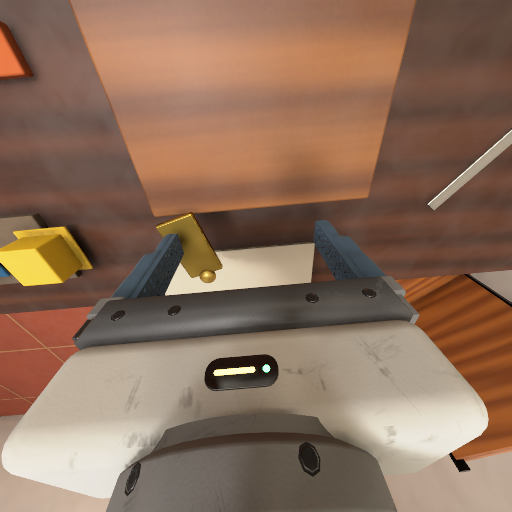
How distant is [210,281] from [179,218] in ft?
0.21

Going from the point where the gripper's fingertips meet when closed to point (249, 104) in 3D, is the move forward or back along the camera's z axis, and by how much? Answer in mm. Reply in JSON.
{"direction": "back", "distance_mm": 38}

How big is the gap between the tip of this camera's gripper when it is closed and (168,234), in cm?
6.3

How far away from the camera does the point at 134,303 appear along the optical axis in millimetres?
76

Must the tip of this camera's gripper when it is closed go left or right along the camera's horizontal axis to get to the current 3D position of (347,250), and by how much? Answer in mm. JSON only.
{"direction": "right", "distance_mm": 62}

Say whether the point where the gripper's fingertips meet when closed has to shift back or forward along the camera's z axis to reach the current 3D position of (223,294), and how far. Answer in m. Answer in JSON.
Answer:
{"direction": "back", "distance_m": 0.087}

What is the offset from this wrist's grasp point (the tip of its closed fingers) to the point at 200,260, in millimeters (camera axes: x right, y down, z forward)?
(-44, 19, 17)

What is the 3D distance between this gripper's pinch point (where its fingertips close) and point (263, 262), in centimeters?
10.9

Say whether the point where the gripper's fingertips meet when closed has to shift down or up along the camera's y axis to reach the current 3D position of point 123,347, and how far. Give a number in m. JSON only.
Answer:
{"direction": "down", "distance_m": 0.043}

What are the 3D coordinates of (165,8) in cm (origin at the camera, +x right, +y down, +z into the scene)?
(-4.7, -12.8, 10.1)

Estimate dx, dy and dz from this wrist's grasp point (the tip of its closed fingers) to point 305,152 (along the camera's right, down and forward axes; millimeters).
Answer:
(43, -59, -22)

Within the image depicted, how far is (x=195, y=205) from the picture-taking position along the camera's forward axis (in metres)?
0.16

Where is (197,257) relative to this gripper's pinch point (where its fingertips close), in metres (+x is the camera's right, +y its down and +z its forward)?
(-0.046, 0.017, 0.015)

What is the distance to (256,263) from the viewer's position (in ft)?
0.88

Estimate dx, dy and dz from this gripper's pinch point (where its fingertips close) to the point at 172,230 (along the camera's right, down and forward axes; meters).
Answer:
(-0.062, -0.006, -0.001)

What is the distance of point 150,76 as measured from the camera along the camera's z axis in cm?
11.5

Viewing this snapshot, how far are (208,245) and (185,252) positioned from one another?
22mm

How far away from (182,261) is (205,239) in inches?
1.28

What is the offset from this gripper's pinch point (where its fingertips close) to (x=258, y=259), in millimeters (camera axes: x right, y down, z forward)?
(10, 20, 102)

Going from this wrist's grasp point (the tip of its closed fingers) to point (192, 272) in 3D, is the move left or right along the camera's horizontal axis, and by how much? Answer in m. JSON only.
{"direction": "left", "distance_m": 0.054}
